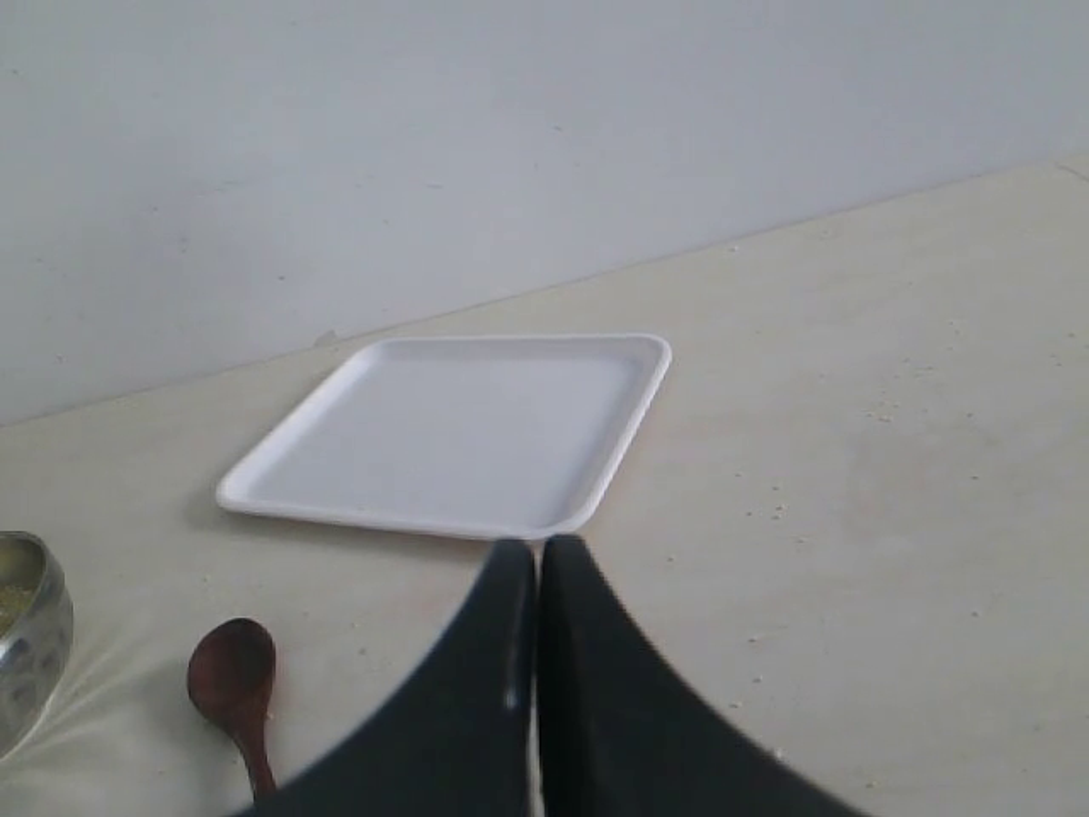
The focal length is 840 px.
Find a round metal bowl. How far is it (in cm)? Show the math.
Location: (36, 642)
Edge pixels: (36, 537), (36, 719)
Size in the image = 719 - 537 = 182 px
Actual size ≈ 8.8 cm
Distance from the camera = focal length × actual size / size in the image = 840 × 8.8 / 182 = 40.6 cm
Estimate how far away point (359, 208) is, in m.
0.65
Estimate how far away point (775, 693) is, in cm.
32.2
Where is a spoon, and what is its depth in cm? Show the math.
Location: (232, 664)
Edge pixels: (196, 708), (266, 708)
Size in the image = 266 - 196 = 70 px
Actual size ≈ 3.3 cm
Distance from the camera = focal length × actual size / size in the image = 840 × 3.3 / 70 = 39.6 cm
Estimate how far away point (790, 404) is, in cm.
47.5
